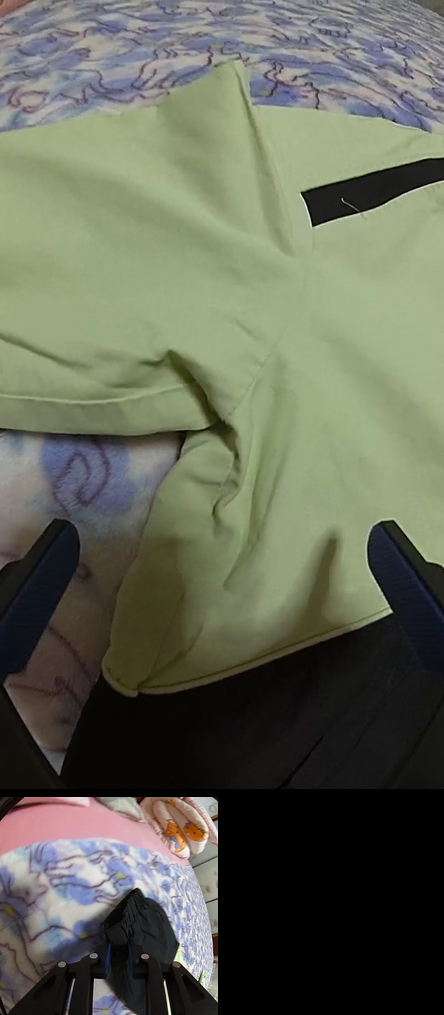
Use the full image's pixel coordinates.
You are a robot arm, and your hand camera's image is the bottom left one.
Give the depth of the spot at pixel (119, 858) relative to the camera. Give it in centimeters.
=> That's 17.5 centimeters.
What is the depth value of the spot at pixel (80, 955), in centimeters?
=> The camera is 10.3 centimeters from the spot at pixel (80, 955).
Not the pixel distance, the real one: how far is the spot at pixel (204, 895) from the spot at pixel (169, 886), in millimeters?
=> They're about 1859 millimeters apart.
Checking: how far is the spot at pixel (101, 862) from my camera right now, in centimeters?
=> I'd estimate 15.2 centimeters.
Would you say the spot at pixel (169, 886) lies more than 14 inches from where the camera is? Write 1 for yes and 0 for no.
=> 0
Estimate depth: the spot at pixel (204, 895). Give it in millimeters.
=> 1274 millimeters, roughly.
